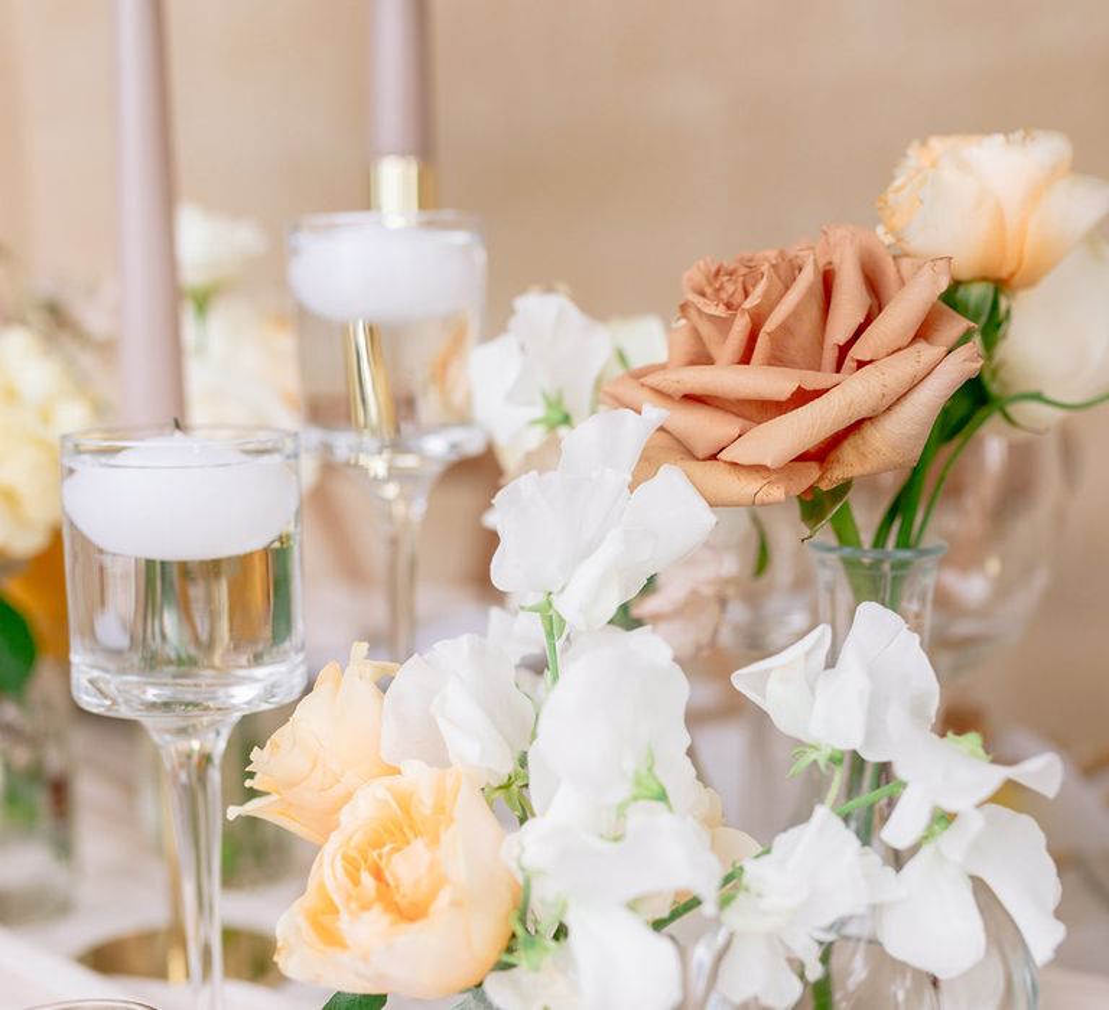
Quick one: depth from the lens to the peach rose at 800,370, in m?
The peach rose at 800,370 sits about 0.630 meters away.

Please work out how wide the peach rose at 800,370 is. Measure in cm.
Something like 10.1 centimeters.

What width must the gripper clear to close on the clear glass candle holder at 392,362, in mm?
It measures about 69 millimeters.

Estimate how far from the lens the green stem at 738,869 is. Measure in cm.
Somewhere near 57.5 centimeters.

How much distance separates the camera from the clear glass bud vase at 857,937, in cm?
Roughly 67.2 centimeters.

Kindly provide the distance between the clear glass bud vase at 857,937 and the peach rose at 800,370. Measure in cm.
Close to 18.2 centimeters.

